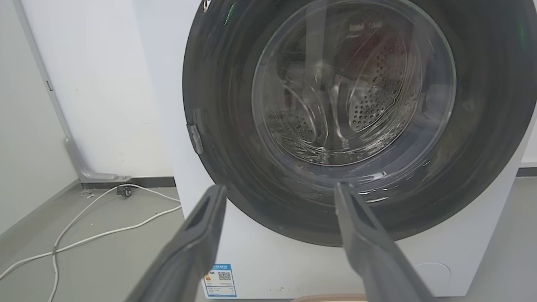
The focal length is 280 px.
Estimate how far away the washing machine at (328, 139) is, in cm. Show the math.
Physical span: about 54.8 cm
Endpoints: (166, 139), (527, 139)
Span in the image = 527 - 166 = 361 px
Depth = focal length * physical span / span in the image = 280 * 54.8 / 361 = 42.5 cm
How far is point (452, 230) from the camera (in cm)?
53.5
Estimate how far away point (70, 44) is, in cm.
94.0
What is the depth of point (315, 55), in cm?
42.2
